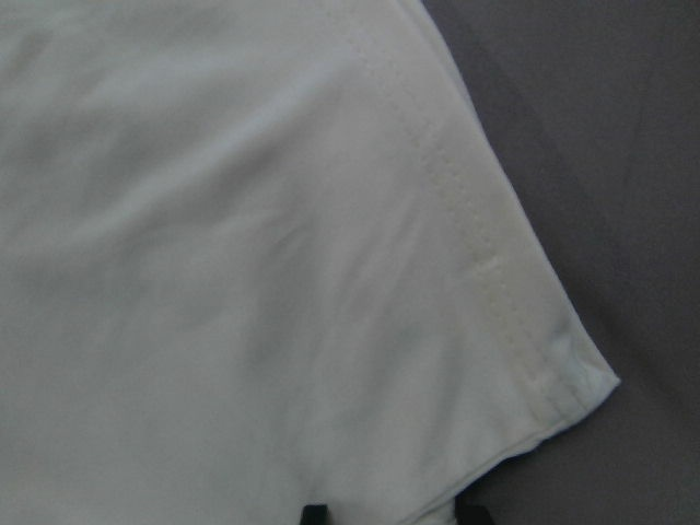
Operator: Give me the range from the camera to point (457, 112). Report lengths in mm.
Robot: Around 143 millimeters.
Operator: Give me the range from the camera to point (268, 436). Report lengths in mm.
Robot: Around 147 millimeters.
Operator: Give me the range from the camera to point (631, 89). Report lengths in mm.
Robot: Around 145 millimeters.
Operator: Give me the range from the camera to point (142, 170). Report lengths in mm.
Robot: Around 150 millimeters.
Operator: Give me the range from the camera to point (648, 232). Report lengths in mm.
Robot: Around 145 millimeters.
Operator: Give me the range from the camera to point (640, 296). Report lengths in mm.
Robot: Around 145 millimeters.
